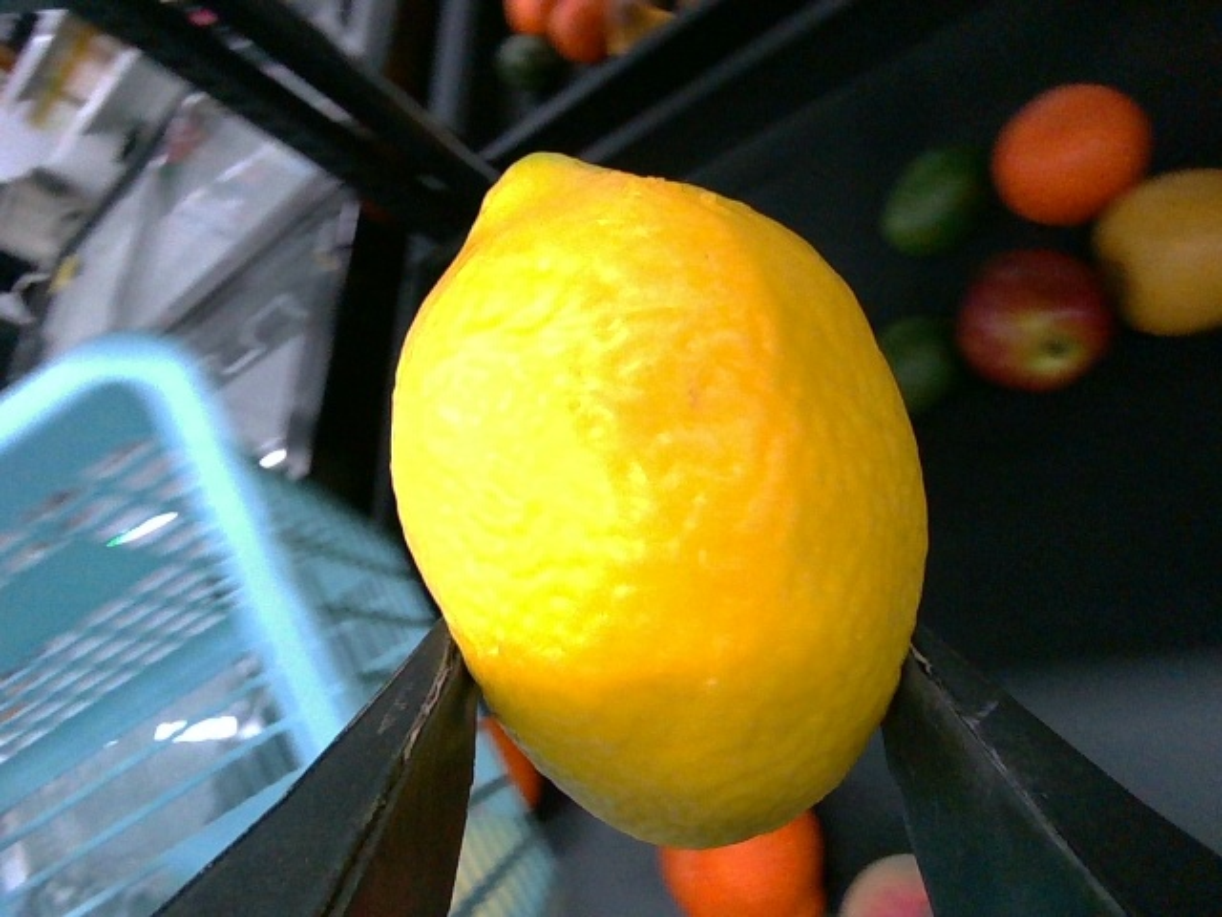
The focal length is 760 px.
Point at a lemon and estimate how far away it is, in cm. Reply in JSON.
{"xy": [661, 497], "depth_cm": 6.8}
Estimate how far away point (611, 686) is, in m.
0.072
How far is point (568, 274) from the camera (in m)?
0.072
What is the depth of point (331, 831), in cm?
6.3
